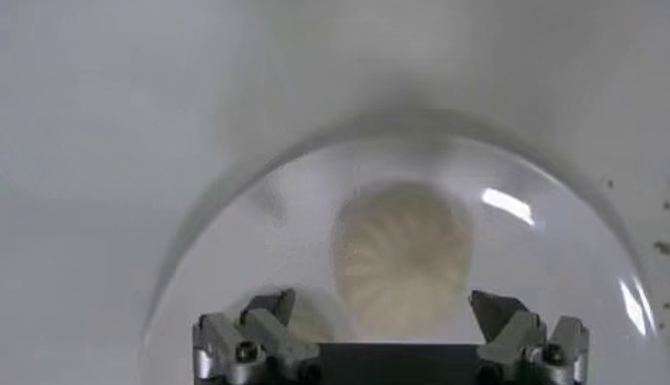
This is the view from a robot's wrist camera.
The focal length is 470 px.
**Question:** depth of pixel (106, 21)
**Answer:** 289 mm.

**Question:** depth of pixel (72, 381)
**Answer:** 279 mm.

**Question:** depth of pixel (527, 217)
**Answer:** 276 mm.

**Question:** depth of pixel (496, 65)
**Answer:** 295 mm.

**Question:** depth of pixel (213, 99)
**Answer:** 289 mm.

